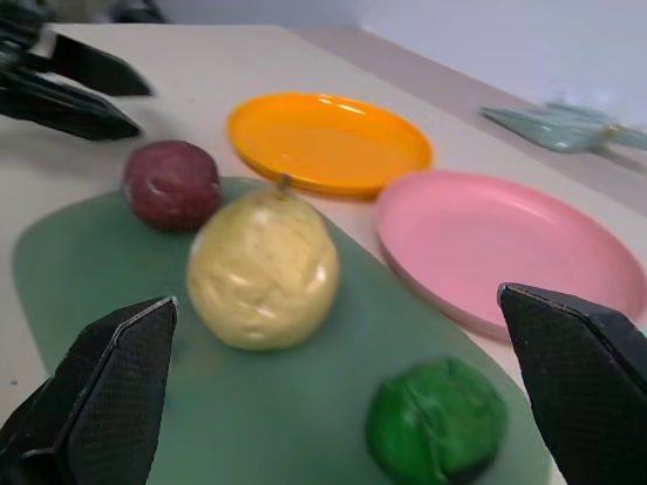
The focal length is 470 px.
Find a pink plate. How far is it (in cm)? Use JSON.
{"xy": [461, 234], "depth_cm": 35.9}
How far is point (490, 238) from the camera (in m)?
0.361
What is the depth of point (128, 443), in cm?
7.3
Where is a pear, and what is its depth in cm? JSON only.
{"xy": [264, 272], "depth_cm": 19.8}
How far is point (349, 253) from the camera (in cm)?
32.3
